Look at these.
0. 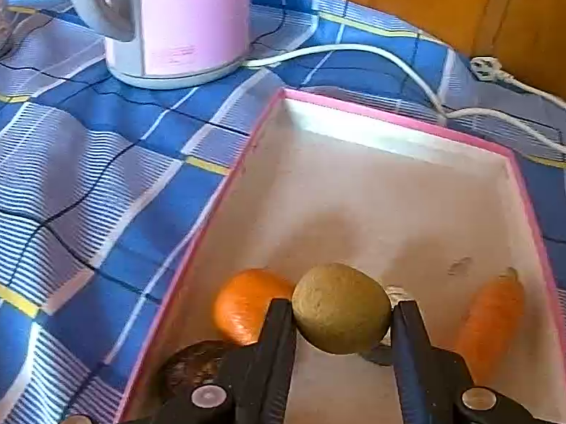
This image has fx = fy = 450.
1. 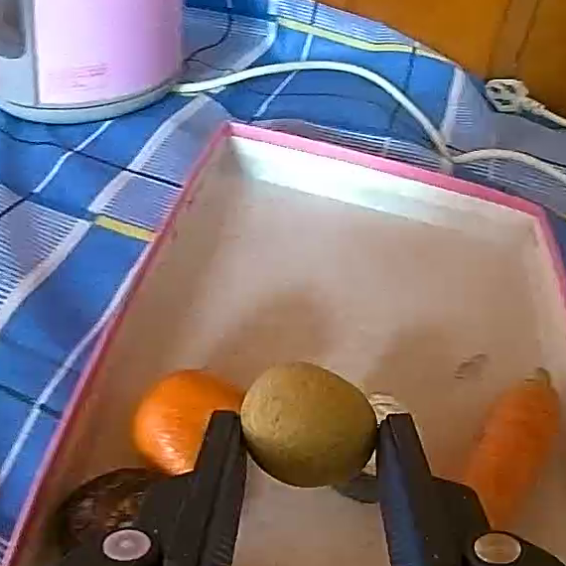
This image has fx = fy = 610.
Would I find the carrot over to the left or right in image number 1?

right

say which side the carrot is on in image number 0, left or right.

right

